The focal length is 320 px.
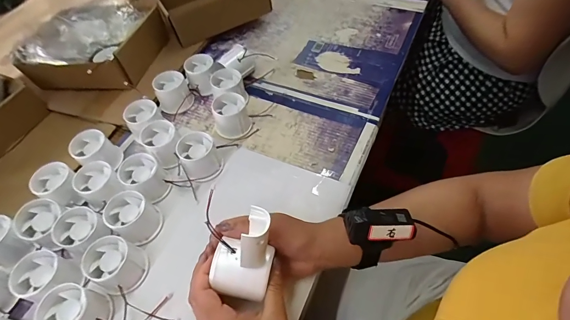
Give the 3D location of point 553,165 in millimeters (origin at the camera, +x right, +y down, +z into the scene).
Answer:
(248, 5, 296)

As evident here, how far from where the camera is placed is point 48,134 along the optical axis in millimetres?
564

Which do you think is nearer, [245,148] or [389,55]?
[245,148]

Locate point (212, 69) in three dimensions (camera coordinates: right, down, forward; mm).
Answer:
(-122, -153, 540)

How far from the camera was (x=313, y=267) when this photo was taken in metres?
0.356

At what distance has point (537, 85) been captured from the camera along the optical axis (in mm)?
693

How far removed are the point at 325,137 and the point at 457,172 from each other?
0.655 m

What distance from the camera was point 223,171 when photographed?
1.524 feet

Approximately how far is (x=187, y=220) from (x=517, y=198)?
1.295 ft

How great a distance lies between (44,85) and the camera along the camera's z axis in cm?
59.3

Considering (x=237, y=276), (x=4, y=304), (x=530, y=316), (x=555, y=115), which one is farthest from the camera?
(x=555, y=115)

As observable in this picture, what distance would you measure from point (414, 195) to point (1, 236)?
514 millimetres

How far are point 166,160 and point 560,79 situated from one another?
81.2 cm

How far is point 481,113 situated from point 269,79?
53.7cm

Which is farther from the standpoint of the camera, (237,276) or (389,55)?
(389,55)

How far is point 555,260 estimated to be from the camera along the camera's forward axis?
227mm

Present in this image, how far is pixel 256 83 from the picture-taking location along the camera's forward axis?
579 millimetres

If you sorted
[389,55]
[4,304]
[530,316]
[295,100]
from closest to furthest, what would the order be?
1. [530,316]
2. [4,304]
3. [295,100]
4. [389,55]

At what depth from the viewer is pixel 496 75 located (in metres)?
0.708

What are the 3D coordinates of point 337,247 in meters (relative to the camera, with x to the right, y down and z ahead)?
(0.056, 0.094, 0.344)

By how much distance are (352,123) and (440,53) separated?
0.439m

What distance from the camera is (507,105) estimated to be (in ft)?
2.452

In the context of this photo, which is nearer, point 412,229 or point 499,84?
point 412,229
